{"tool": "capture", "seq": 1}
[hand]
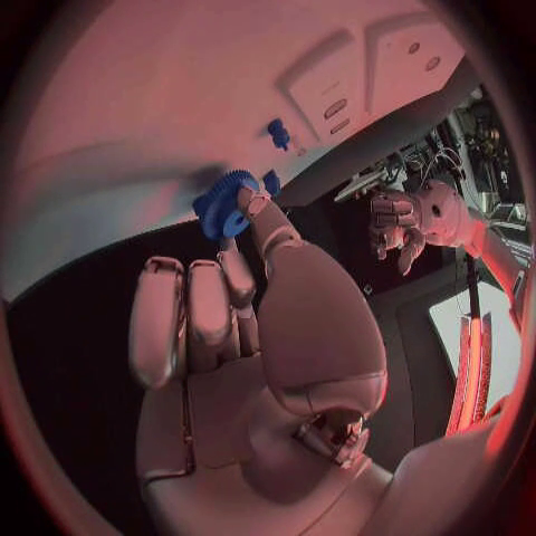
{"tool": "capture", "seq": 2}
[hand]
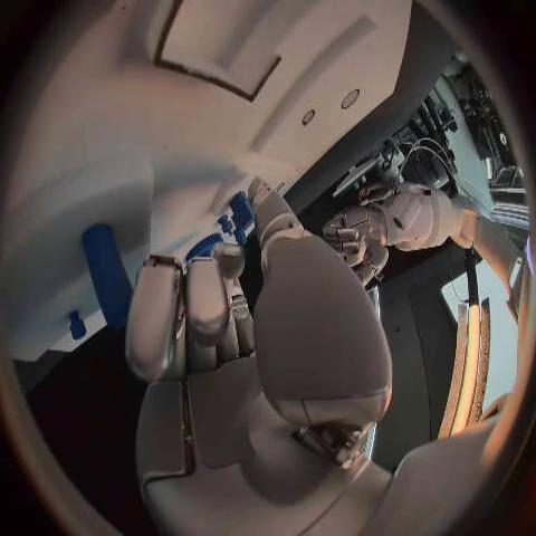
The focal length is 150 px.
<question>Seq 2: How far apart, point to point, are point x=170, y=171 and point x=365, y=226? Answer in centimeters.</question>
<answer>~28.1 cm.</answer>
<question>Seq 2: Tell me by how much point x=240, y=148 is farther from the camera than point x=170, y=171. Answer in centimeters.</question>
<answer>~2.3 cm.</answer>
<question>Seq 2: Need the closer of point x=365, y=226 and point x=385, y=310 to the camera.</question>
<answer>Point x=365, y=226.</answer>
